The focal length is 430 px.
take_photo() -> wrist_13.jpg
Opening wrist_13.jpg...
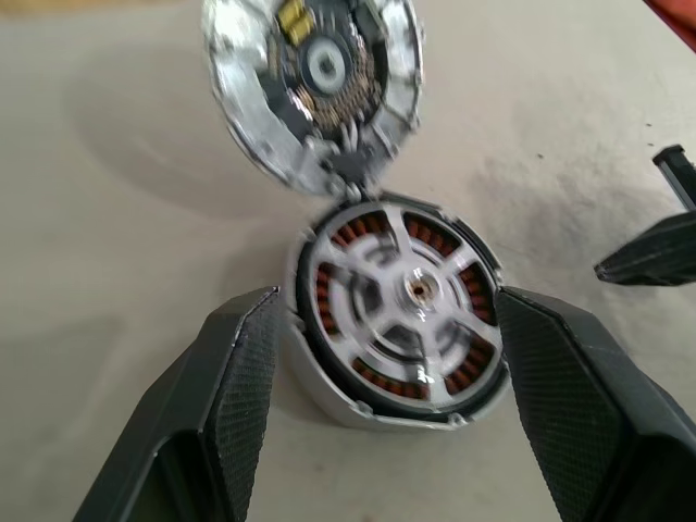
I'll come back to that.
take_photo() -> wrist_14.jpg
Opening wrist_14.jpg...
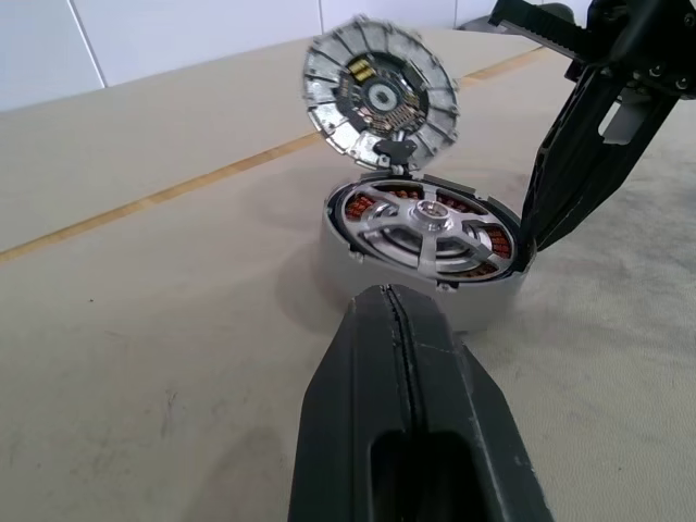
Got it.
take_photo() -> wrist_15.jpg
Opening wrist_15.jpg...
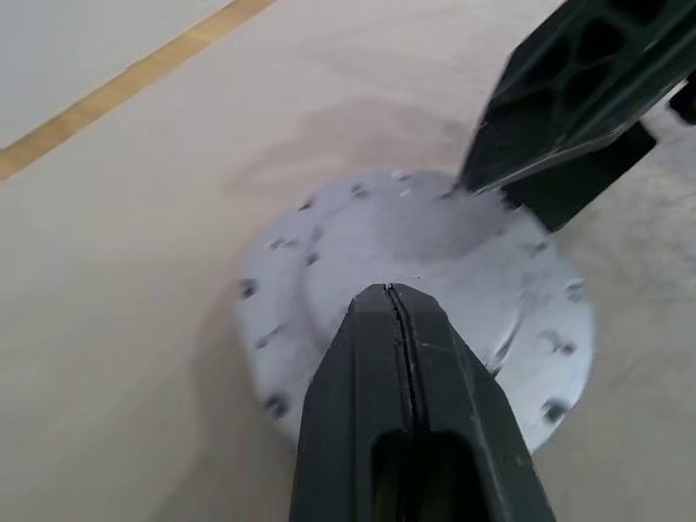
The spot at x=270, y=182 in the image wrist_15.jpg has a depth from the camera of 17.6 cm.
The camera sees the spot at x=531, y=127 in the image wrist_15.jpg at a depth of 8.8 cm.
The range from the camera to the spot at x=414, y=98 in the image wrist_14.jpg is 20.5 cm.
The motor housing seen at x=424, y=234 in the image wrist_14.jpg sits 17.3 cm from the camera.
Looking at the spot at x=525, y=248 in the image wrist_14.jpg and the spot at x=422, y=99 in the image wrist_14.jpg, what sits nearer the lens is the spot at x=525, y=248 in the image wrist_14.jpg.
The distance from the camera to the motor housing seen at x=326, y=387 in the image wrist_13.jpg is 14.1 cm.
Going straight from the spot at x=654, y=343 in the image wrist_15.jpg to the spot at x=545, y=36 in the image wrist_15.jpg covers 10.2 cm.
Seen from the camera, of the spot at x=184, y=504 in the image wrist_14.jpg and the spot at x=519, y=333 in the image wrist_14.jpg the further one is the spot at x=519, y=333 in the image wrist_14.jpg.
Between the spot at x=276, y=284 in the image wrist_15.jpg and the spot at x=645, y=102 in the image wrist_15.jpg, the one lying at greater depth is the spot at x=276, y=284 in the image wrist_15.jpg.
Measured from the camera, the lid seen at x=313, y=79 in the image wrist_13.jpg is 15.3 cm away.
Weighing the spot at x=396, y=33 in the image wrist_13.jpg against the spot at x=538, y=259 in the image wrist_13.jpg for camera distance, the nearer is the spot at x=396, y=33 in the image wrist_13.jpg.
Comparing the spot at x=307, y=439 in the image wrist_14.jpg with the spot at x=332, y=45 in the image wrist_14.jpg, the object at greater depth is the spot at x=332, y=45 in the image wrist_14.jpg.
